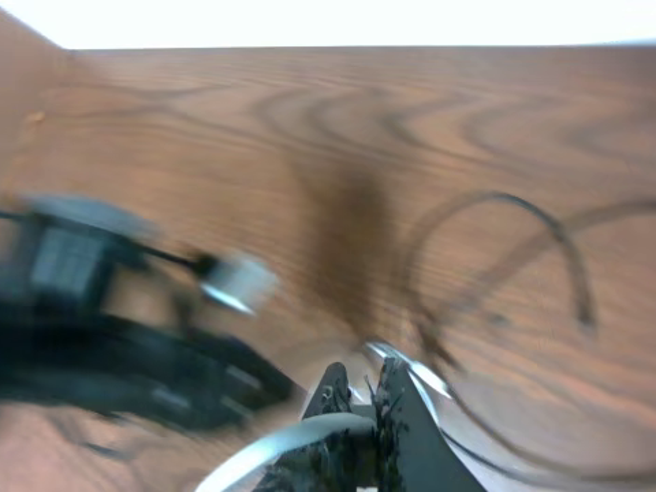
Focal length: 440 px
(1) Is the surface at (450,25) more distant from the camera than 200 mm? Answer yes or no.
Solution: yes
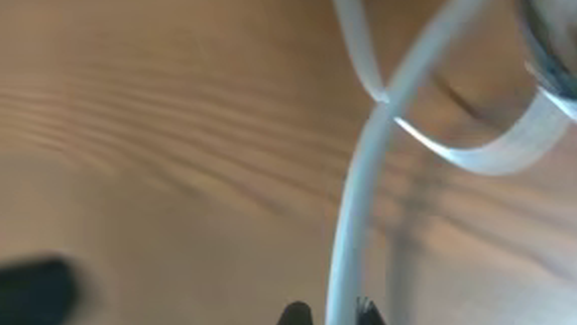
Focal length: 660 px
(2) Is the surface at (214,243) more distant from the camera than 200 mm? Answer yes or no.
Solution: yes
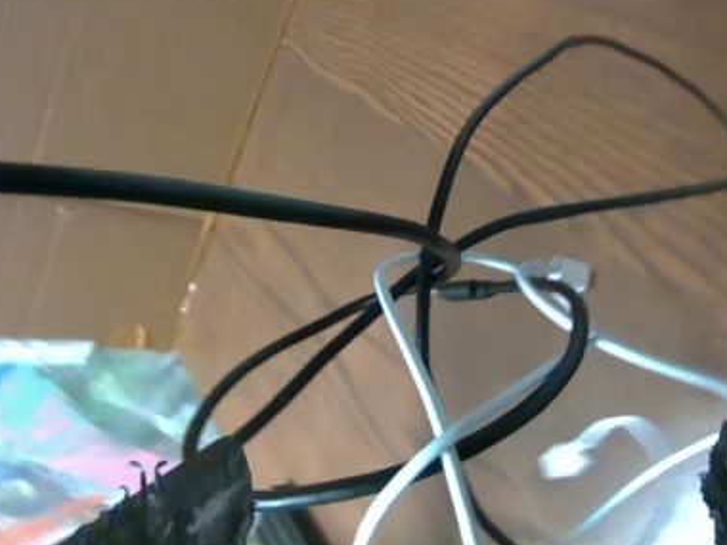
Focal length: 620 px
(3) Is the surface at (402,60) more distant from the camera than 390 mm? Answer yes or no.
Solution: yes
